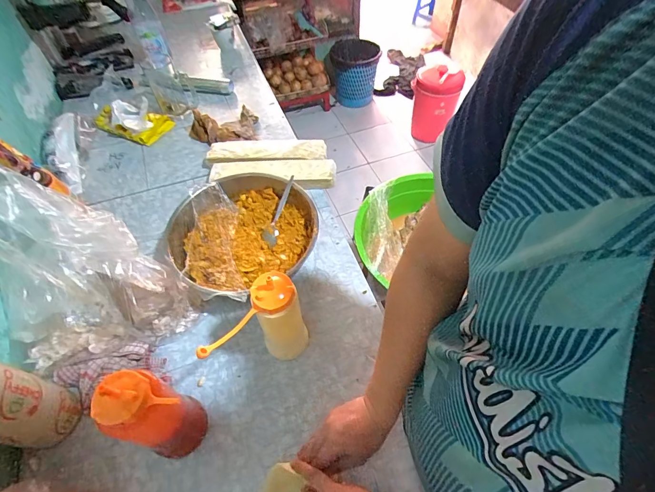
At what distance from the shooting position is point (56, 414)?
1.754ft

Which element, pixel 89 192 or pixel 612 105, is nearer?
pixel 612 105

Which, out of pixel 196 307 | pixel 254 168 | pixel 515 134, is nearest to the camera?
pixel 515 134

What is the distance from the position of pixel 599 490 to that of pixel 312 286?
0.56 metres

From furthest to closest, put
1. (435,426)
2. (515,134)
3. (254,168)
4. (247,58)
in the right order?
(247,58) > (254,168) > (435,426) > (515,134)

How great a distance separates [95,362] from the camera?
601mm

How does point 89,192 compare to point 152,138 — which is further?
point 152,138

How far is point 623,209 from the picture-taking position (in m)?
0.16

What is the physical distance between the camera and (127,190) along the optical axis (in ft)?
2.91

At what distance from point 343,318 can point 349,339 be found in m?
0.04

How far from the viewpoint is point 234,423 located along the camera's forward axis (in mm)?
572

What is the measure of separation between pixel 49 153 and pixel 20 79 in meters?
0.25

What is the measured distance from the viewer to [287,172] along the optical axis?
2.824ft

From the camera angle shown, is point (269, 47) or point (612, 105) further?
point (269, 47)

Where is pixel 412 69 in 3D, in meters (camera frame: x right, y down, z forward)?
(0.609, -1.253, 2.525)

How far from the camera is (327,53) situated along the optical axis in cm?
201.4

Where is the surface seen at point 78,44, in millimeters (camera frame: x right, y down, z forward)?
(-938, -759, 1337)

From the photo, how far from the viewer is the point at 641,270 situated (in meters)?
0.16

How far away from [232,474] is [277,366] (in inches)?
6.67

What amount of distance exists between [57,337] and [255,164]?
1.746 feet

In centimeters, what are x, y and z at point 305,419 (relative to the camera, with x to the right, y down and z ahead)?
(-3.6, 28.1, 57.5)

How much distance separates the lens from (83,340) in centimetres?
60.0

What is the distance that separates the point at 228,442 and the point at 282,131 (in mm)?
774
